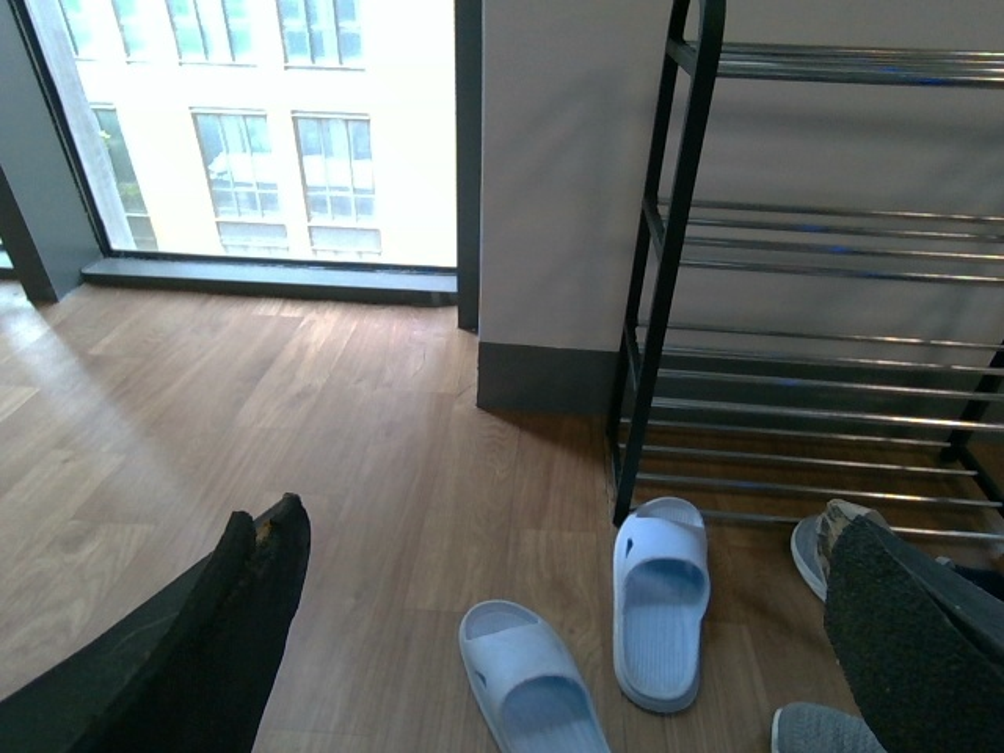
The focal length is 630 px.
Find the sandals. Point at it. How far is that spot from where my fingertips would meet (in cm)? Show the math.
Where the fingertips would meet: pixel (557, 517), depth ≈ 10.2 cm
Sandals: pixel (526, 691), depth ≈ 56.7 cm
Ahead = object depth - fingertip depth = 56.7 - 10.2 = 46.5 cm
Right of the fingertips ≈ 1.3 cm
Down from the fingertips ≈ 25.7 cm
Distance = √(ahead² + right² + down²) = √(46.5² + 1.3² + 25.7²) = 53.1 cm
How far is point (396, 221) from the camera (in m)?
1.441
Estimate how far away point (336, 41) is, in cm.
124.2
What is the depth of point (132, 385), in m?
1.005
